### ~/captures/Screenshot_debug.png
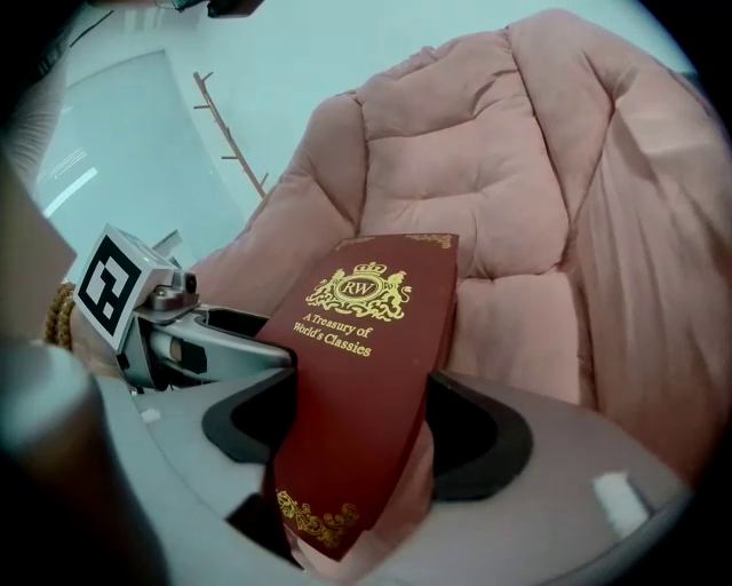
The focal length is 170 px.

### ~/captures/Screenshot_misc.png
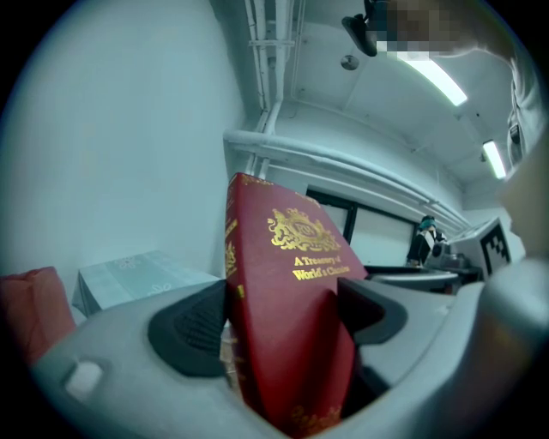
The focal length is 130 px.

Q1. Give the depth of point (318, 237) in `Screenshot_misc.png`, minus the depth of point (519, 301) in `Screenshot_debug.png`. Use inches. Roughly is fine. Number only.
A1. -1

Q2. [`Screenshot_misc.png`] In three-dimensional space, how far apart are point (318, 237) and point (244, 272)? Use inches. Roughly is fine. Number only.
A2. 3

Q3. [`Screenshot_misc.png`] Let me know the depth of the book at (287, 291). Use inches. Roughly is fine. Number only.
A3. 3

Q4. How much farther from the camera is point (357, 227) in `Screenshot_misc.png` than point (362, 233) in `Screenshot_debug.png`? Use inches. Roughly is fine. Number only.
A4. 70

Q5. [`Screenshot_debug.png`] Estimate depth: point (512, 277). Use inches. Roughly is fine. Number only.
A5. 7

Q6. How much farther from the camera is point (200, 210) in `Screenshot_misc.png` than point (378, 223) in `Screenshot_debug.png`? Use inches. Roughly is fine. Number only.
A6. 41

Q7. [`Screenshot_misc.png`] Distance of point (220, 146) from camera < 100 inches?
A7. yes

